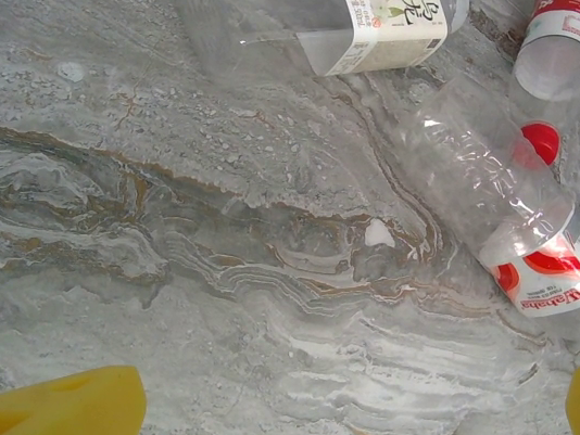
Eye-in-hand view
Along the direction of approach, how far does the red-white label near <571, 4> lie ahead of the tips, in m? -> 0.331 m
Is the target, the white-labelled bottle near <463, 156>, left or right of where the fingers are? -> Right
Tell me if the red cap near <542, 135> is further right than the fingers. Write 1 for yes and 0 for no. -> 1
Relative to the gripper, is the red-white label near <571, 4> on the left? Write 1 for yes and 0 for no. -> 0
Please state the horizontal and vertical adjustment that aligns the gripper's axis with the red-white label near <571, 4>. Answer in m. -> Right: 0.181 m / up: 0.090 m
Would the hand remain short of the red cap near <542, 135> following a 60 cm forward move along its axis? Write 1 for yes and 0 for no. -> 0
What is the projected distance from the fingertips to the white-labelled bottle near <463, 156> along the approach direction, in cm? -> 16.8 cm
